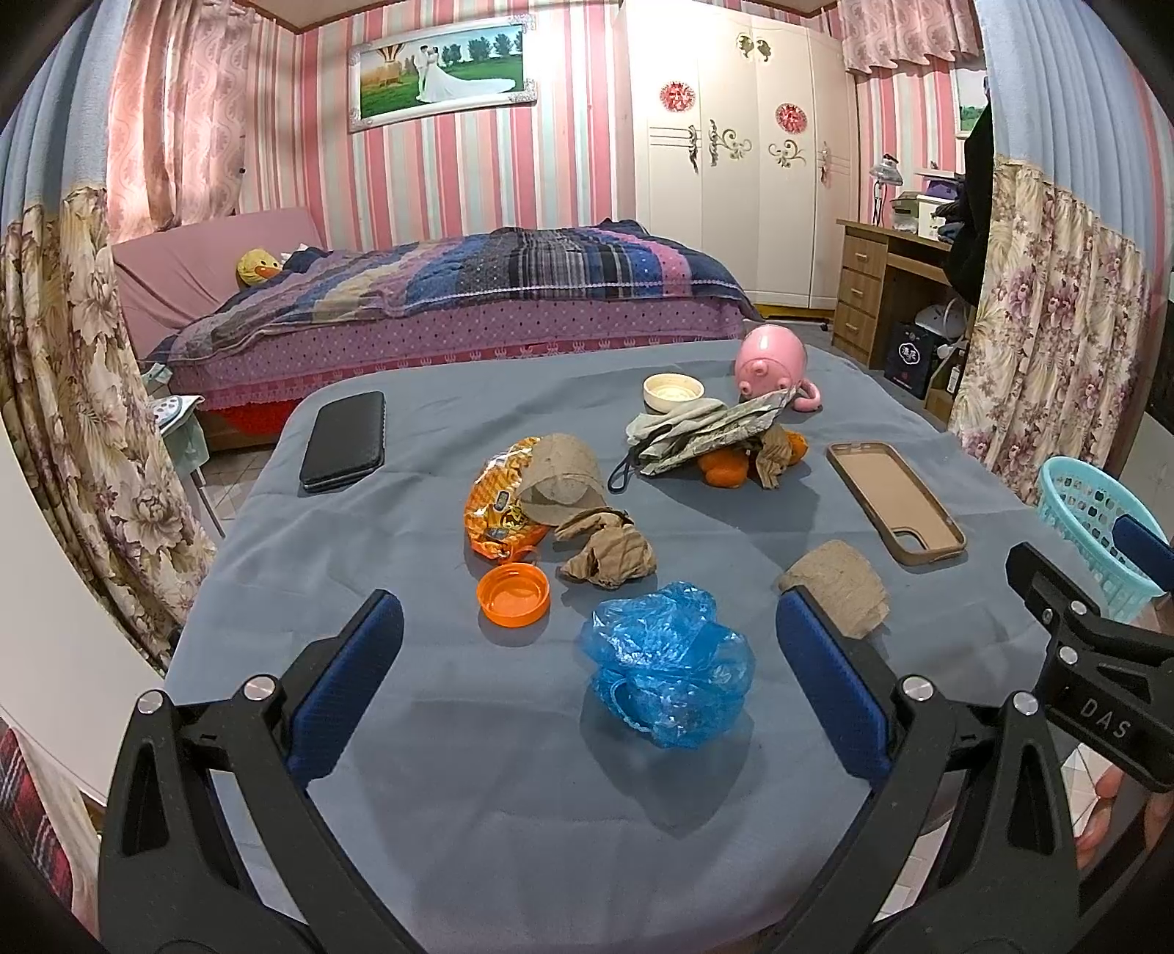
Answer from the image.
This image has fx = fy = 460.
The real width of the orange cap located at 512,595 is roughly 4.1 centimeters.
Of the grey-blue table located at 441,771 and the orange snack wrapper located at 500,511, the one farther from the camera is the orange snack wrapper.
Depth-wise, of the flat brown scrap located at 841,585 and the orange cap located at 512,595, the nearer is the flat brown scrap.
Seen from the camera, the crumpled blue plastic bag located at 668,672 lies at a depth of 16.4 centimeters.
